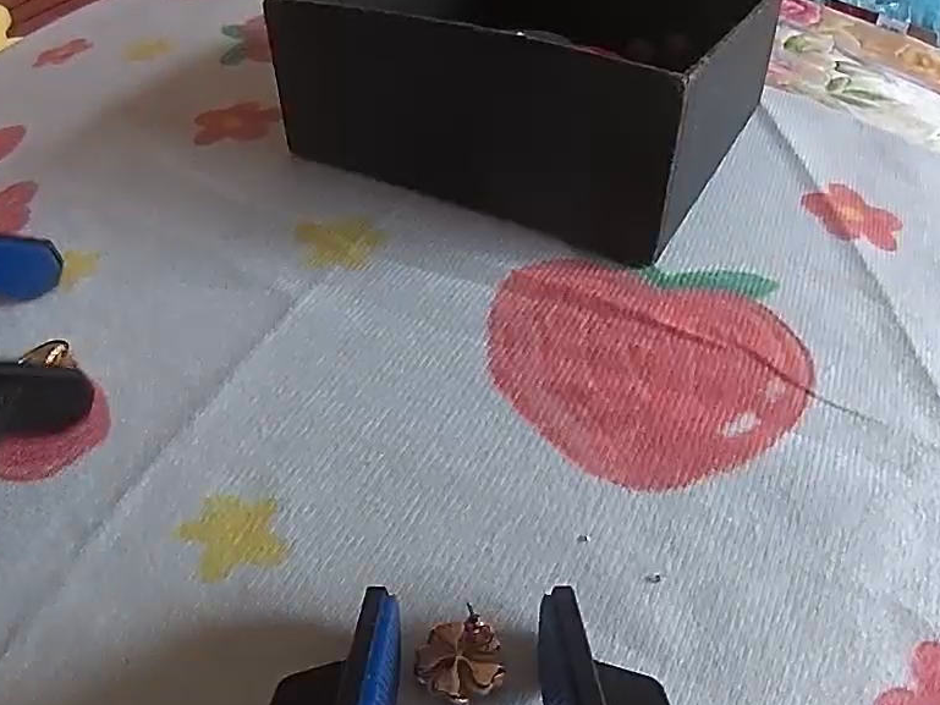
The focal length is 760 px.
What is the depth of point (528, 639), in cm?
12.8
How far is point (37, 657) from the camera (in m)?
0.123
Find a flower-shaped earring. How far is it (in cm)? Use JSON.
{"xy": [461, 662], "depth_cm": 12.1}
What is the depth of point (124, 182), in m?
0.227
